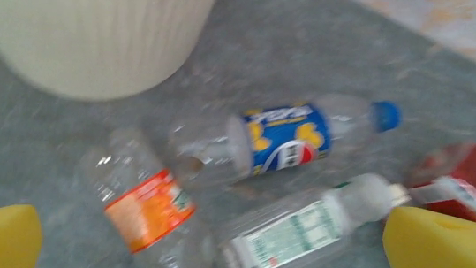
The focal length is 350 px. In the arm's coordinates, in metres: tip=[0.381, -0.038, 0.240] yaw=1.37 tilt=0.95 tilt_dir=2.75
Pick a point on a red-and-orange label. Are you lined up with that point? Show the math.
Red-and-orange label: pixel (147, 212)
Where the gripper would land if lowered vertically: (151, 253)
Offset right in the picture ≈ -0.004 m
Offset up in the picture ≈ 0.027 m
Picture right, in the arm's axes = (cos(yaw), sin(yaw)) = (cos(1.37), sin(1.37)) = (0.199, 0.980)
Picture up, in the arm's axes = (-sin(yaw), cos(yaw)) = (-0.980, 0.199)
Move = offset right · picture right + offset up · picture up = -0.004 · (0.199, 0.980) + 0.027 · (-0.980, 0.199) = (-0.027, 0.001) m
Goal = tip + move = (0.381, -0.038) + (-0.027, 0.001) = (0.354, -0.037) m
Length of the move = √((-0.027)² + 0.001²) = 0.027 m
Lined up (within 0.02 m)? 0.027 ≥ 0.02, so no
